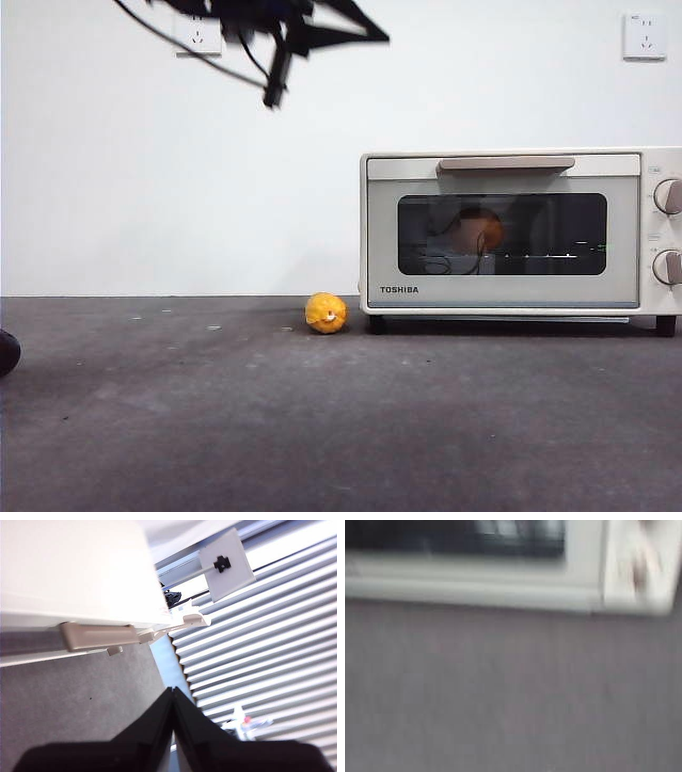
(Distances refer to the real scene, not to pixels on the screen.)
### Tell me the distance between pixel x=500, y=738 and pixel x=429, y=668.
10 cm

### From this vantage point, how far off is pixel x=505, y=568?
53 cm

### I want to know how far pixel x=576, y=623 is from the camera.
57 cm

